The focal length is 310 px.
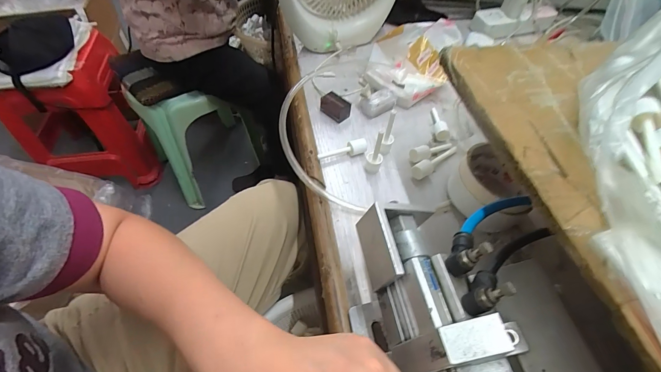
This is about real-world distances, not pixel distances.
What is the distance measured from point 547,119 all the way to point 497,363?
187 millimetres

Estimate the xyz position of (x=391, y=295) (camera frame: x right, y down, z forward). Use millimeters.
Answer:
(45, 82, 234)

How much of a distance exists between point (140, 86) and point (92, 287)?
2.515 feet

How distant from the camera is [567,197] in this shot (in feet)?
0.64

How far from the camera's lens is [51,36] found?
910 mm

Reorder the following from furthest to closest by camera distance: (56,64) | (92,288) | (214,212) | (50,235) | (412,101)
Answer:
(56,64) > (412,101) > (214,212) > (92,288) > (50,235)

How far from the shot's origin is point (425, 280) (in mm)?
210

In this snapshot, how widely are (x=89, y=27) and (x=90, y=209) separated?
1083 mm

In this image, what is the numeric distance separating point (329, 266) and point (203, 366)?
0.15m

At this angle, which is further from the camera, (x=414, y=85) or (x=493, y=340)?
(x=414, y=85)

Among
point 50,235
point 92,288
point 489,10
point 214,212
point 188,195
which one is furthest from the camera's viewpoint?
point 188,195

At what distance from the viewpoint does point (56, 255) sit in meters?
0.21

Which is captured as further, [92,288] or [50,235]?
[92,288]

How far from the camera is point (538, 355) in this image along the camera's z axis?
22.2 cm

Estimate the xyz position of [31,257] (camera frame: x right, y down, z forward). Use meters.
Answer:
(-0.190, 0.046, 0.200)

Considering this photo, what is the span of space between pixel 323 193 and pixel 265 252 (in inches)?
4.54

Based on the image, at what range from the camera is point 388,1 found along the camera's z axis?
515mm

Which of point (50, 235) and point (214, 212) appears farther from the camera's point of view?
point (214, 212)

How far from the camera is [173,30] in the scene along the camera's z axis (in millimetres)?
746

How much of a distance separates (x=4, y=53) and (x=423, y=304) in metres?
1.21

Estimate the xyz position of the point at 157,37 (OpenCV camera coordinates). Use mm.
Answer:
(-415, -357, 756)

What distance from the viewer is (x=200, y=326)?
194mm

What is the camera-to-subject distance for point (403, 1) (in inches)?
24.53
